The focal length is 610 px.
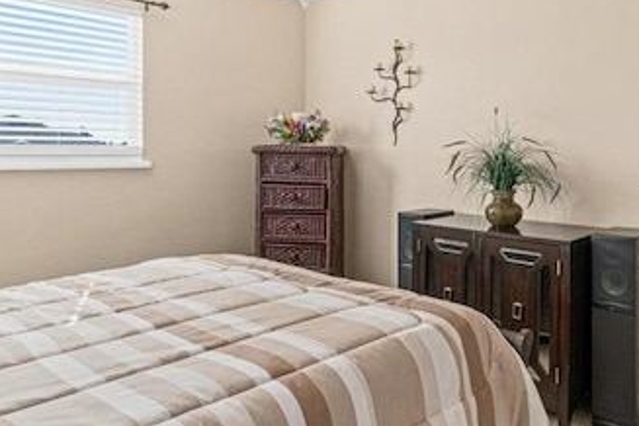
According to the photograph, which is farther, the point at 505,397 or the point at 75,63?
the point at 75,63

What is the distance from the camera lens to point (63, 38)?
11.6ft

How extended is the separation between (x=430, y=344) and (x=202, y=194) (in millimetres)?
2721

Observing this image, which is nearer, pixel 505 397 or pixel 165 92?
pixel 505 397

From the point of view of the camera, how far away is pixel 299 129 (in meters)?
4.10

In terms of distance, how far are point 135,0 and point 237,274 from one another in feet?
7.13

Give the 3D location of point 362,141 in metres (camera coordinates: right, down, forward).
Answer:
(0.31, -0.51, 4.22)

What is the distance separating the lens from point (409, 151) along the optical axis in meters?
3.93

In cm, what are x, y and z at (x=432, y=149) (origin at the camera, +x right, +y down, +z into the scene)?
(73, -41, 379)

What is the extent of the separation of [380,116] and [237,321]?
2547 mm

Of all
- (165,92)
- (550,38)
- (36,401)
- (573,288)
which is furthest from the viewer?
(165,92)

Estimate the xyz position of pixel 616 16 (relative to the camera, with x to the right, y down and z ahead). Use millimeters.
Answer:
(1503, -992, 2827)

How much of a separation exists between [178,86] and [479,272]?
2.26 metres

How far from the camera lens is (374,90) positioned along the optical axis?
4071 mm

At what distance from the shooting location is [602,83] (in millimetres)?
2920

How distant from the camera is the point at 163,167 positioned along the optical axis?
398 centimetres

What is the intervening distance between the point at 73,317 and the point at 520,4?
2696 mm

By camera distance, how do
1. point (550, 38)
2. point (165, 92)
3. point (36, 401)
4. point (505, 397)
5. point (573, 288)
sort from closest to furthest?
point (36, 401) → point (505, 397) → point (573, 288) → point (550, 38) → point (165, 92)

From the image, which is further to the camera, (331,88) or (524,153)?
(331,88)

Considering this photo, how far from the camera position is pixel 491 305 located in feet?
9.63

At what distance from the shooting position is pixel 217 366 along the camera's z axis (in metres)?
1.48

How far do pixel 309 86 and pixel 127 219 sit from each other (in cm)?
161

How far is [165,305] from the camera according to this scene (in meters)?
2.00
